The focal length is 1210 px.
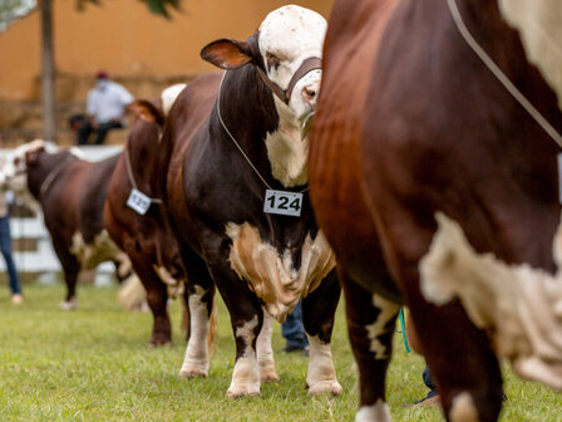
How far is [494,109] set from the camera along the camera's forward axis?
2745 millimetres

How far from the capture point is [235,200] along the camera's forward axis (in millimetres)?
5979

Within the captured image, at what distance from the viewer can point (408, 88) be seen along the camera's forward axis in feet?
9.55

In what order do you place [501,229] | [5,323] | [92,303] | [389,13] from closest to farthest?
[501,229]
[389,13]
[5,323]
[92,303]

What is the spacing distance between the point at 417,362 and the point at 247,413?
2.36 meters

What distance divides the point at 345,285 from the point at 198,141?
108 inches

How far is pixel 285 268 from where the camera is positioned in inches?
229

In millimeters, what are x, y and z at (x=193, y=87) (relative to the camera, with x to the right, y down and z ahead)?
(-549, -778, 7614)

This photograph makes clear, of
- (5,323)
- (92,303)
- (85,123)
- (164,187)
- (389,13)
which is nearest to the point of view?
(389,13)

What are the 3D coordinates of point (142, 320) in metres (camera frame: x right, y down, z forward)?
(-1.36, 1.08, 11.90)

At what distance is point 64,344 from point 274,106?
14.2 feet

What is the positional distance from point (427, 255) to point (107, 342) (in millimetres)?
7166

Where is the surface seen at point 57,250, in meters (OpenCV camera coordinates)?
(-2.50, 0.44, 13.50)

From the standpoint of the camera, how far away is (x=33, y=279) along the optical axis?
1861 centimetres

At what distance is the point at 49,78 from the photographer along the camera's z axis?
19.8m

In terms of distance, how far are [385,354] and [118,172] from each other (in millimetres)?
6379

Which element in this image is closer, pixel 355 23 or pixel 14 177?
pixel 355 23

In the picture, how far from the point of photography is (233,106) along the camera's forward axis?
608cm

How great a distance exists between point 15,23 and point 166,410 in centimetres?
1797

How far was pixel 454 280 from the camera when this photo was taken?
2.84m

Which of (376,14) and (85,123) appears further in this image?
(85,123)

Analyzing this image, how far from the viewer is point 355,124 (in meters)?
3.20
